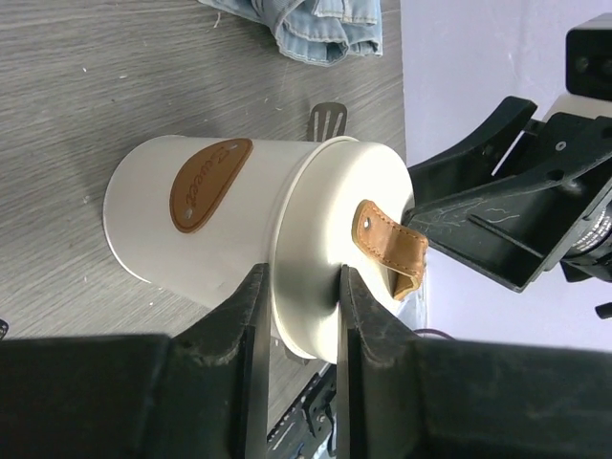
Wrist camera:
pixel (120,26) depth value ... 214 millimeters
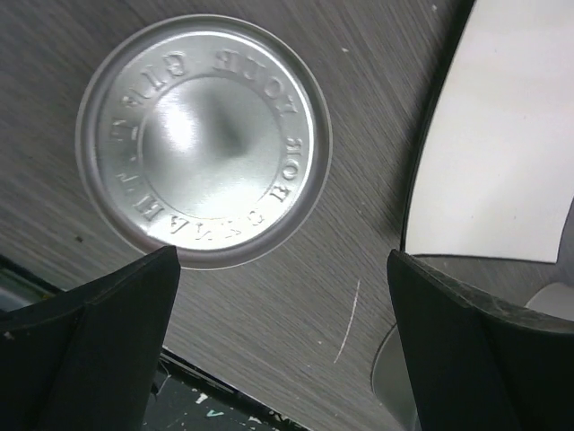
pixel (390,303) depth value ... 304 millimeters
